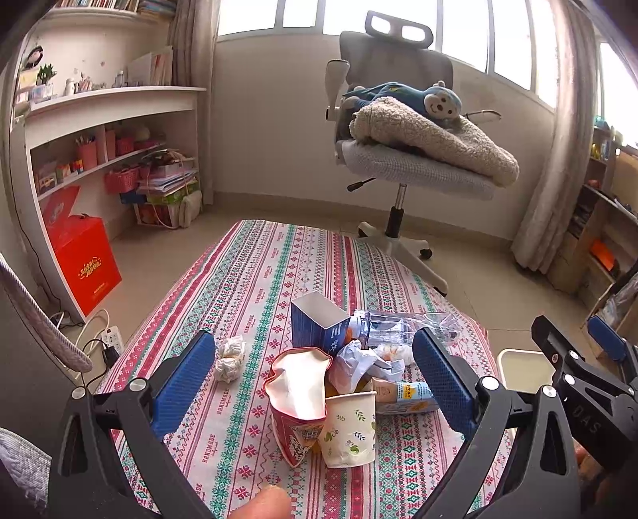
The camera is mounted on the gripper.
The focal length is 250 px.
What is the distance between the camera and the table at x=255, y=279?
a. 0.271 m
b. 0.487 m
b
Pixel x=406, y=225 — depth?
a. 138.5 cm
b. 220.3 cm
a
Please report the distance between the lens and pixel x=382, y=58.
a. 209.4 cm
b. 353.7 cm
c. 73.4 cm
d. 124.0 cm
c
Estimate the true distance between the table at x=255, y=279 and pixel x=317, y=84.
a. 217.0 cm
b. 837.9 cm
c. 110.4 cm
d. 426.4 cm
c
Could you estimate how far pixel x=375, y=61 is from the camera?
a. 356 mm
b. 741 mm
b
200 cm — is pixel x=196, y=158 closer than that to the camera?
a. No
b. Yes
b
